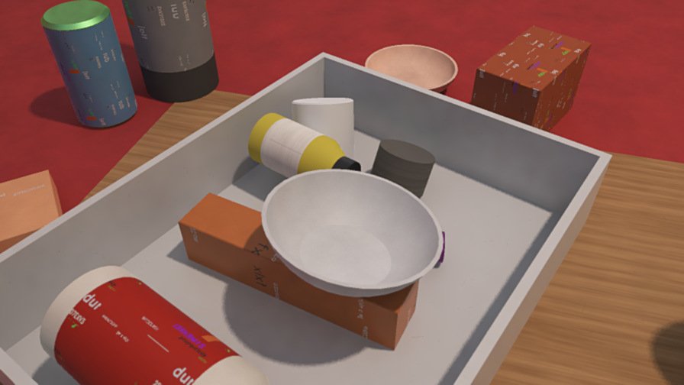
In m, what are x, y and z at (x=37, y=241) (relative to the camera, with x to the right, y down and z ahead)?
(-0.212, 0.034, 0.389)

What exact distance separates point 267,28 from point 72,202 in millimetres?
397

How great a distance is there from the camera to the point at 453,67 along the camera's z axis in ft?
2.185

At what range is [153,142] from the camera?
0.598m

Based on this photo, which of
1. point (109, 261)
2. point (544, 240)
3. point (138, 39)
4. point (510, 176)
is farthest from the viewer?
point (138, 39)

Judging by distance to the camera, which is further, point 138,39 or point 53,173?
point 138,39

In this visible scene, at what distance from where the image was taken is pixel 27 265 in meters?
0.391

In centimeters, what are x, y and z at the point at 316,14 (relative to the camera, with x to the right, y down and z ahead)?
(-3.8, -26.7, 83.7)

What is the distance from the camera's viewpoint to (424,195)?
0.527m

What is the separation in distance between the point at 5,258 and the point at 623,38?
2.552 ft

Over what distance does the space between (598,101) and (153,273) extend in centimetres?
52.6

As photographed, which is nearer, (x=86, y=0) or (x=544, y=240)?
(x=544, y=240)

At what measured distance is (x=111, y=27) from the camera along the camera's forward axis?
1.872 feet

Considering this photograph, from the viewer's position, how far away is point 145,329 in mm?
325

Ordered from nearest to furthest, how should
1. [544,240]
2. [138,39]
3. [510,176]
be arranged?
[544,240] < [510,176] < [138,39]

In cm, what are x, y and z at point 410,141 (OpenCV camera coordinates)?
(7.0, -5.2, 57.3)

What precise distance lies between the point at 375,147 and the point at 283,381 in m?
0.278

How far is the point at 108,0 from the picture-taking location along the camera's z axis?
882mm

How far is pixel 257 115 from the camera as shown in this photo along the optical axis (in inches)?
20.91

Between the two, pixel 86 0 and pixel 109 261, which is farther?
pixel 86 0

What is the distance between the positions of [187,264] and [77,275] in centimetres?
8.3

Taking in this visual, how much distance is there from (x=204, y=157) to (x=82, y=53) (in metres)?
0.185

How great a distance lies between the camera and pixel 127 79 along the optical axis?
2.002 feet
